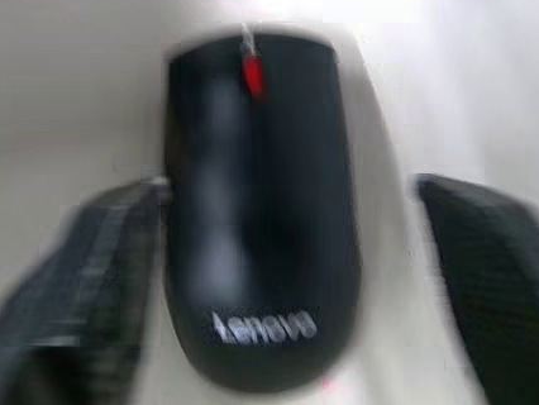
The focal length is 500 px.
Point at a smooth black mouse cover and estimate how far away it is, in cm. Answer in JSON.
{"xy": [261, 280], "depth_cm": 13.4}
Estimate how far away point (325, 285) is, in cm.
13.8
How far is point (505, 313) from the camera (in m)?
0.070
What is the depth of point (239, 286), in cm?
13.4
